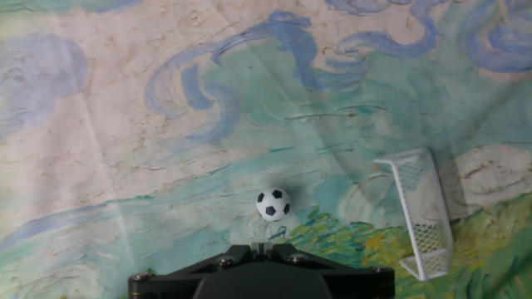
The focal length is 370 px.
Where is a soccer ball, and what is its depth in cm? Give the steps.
Position in the image: (272, 199)
Edge pixels: (258, 209), (289, 199)
Size in the image = sqrt((289 - 258)**2 + (209 - 199)**2) = 33 px
Physical size ~ 3.1 cm
Depth = focal length * physical size / size in the image = 370 * 3.1 / 33 = 34.8 cm
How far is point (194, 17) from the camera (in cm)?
39.5
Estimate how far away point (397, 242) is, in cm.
39.1
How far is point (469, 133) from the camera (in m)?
0.391
